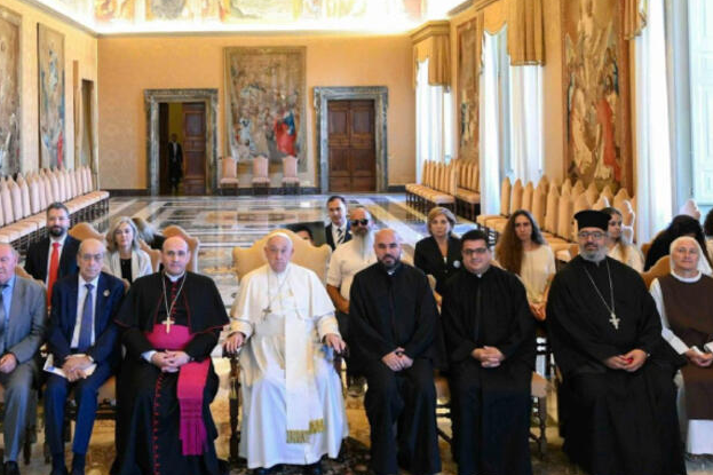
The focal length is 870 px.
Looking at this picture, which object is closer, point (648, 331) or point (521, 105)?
point (648, 331)

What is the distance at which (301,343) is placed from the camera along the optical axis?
525 centimetres

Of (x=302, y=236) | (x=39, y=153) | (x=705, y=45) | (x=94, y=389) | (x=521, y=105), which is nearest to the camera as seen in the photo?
(x=94, y=389)

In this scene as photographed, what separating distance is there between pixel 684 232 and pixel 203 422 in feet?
12.8

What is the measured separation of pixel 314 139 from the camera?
25914 millimetres

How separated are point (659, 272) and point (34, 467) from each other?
4254 mm

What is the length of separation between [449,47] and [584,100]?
9005 millimetres

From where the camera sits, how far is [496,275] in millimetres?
5492

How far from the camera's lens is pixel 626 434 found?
16.3 feet

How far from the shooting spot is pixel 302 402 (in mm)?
5017

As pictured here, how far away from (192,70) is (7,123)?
32.3 ft

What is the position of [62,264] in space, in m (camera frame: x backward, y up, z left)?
(-6.65, -0.21, 2.29)

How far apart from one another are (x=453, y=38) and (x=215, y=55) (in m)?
8.02

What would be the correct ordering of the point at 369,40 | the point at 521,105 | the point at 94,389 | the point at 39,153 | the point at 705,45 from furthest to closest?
the point at 369,40, the point at 39,153, the point at 521,105, the point at 705,45, the point at 94,389

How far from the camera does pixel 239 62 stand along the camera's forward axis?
25.2 m

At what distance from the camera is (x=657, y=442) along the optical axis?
4.96m

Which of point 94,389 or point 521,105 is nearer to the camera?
point 94,389

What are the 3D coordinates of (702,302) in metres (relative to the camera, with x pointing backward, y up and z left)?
(-5.56, -0.41, -2.15)

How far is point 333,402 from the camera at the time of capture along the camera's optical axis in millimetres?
5119

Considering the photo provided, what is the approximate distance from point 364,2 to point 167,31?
5729 millimetres

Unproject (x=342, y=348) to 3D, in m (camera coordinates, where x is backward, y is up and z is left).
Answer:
(-5.08, -0.65, 0.08)

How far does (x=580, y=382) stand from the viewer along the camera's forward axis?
5.16m

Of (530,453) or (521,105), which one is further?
(521,105)
